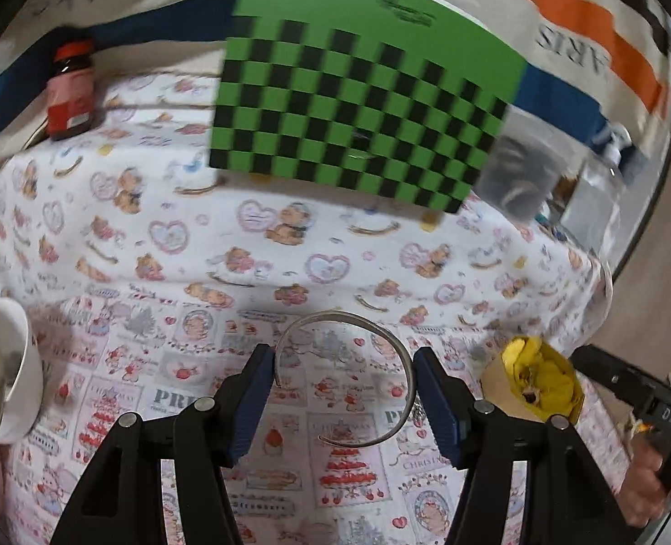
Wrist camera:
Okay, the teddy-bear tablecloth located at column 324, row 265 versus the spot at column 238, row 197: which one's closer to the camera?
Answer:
the spot at column 238, row 197
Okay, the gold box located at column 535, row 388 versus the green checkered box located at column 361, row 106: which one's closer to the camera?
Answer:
the green checkered box
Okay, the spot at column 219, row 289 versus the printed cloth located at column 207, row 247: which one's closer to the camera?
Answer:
the printed cloth located at column 207, row 247
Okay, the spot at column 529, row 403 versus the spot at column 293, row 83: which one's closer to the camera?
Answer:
the spot at column 293, row 83
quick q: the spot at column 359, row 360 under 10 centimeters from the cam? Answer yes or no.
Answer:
no
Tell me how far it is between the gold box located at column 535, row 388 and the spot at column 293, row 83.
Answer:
34.5 centimeters
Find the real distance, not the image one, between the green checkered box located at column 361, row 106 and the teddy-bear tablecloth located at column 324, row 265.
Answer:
12.9 centimeters
